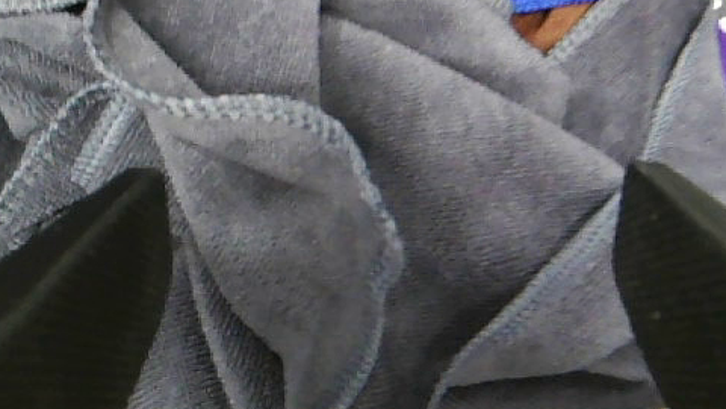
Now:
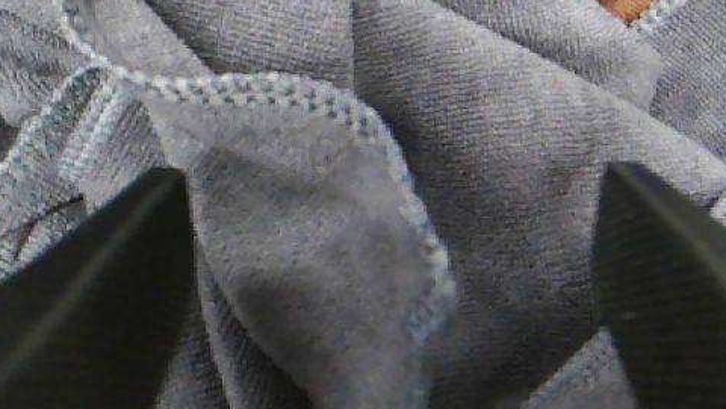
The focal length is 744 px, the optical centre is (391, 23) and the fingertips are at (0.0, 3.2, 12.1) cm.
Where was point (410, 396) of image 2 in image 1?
[369, 336]
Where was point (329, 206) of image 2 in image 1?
[301, 199]
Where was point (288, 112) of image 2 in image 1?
[271, 125]
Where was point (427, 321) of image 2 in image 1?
[381, 274]
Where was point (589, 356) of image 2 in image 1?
[507, 318]
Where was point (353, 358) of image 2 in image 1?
[320, 319]
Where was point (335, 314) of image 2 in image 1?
[306, 286]
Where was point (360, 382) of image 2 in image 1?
[327, 336]
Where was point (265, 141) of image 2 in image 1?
[253, 148]
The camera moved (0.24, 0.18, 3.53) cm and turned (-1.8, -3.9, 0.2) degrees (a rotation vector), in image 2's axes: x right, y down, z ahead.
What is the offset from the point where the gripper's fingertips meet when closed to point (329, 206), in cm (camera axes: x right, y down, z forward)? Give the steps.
Same point in image 1: (301, 199)
Lens distortion: small
Corrected for the turn = (301, 199) rotated by (1.8, 3.9, -0.2) degrees = (353, 174)
Shift in y = 174 - 206 = -32 px
Pixels from centre = 174 - 23 = 151 px
Depth = (focal length * move down - pixels from centre * move ahead) / shift = (744 * 0.18 - 151 * 3.53) / (-32) = (133.92 - 533.03) / (-32) = -399.11 / (-32) = 12.5 cm
Right of the camera = (x - centre x) * depth / focal length = (329 - 391) * 12.5 / 744 = -1.0 cm
Down from the camera = (y - centre y) * depth / focal length = (206 - 23) * 12.5 / 744 = 3.1 cm
Offset = (right, down, depth) - fingertips = (-1.0, 3.1, 12.5) - (0.0, 3.2, 12.1) = (-1.0, -0.1, 0.4) cm
Between the fingers? yes
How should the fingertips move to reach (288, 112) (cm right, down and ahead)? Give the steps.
Same point in image 1: (271, 125)
Lens distortion: small
Corrected for the turn = (271, 125) rotated by (1.8, 3.9, -0.2) degrees = (323, 101)
Shift in x = 323 - 288 = 35 px
Pixels from centre = 323 - 391 = -68 px
Depth = (focal length * move right - pixels from centre * move ahead) / shift = (744 * 0.24 - (-68) * 3.53) / 35 = (178.56 - (-240.04)) / 35 = 418.6 / 35 = 12.0 cm
Right of the camera = (x - centre x) * depth / focal length = (288 - 391) * 12.0 / 744 = -1.7 cm
Down from the camera = (y - centre y) * depth / focal length = (112 - 23) * 12.0 / 744 = 1.4 cm
Offset = (right, down, depth) - fingertips = (-1.7, 1.4, 12.0) - (0.0, 3.2, 12.1) = (-1.7, -1.8, -0.1) cm
Between the fingers? maybe
